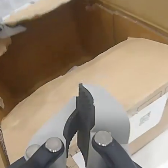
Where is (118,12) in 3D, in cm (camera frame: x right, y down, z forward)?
(5.5, -12.0, 30.5)

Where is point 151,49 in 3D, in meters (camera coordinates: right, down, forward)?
(0.088, -0.045, 0.241)

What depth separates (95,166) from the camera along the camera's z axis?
85 millimetres

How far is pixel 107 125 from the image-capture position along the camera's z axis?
0.096 meters

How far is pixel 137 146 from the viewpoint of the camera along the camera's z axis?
0.892ft

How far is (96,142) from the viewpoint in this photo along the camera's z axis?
8.4cm

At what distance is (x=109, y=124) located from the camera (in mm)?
96

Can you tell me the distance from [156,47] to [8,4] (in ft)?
7.930

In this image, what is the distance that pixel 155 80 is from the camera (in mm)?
198

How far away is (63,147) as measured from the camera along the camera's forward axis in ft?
0.274

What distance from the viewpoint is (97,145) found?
83 millimetres

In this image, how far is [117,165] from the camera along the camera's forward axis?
0.241 ft

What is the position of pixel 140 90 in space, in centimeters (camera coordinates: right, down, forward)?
(6.0, 0.7, 19.4)

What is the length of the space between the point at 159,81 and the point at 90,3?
0.230m
